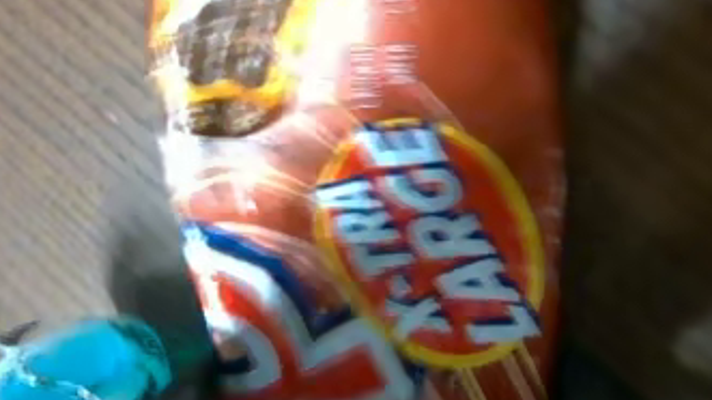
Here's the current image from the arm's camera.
[INFO] the spot at [568, 84] distance to camera: 0.079 meters
[INFO] the spot at [454, 89] camera range: 0.068 meters
[INFO] depth at the wrapper located at [366, 134]: 0.071 meters
[INFO] the spot at [543, 76] distance to camera: 0.070 meters
[INFO] range to the spot at [702, 353]: 0.084 meters
[INFO] farther object (the spot at [31, 317] | the spot at [708, 145]): the spot at [31, 317]
[INFO] depth of the spot at [446, 334]: 0.077 meters
